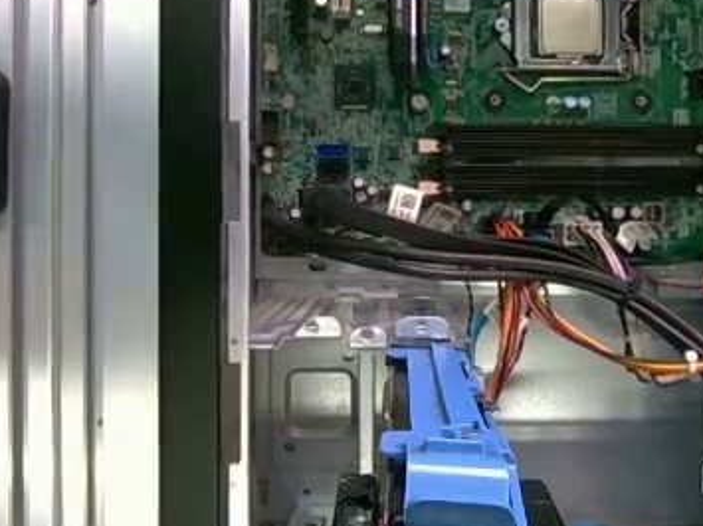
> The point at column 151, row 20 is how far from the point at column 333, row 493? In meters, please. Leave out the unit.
0.266
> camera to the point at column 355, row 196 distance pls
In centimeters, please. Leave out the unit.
38.5
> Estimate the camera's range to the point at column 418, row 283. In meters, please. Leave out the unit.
0.395
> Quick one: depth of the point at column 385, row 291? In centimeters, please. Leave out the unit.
40.0
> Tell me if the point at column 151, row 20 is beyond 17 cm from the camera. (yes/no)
yes
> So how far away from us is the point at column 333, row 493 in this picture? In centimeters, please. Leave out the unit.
41.8
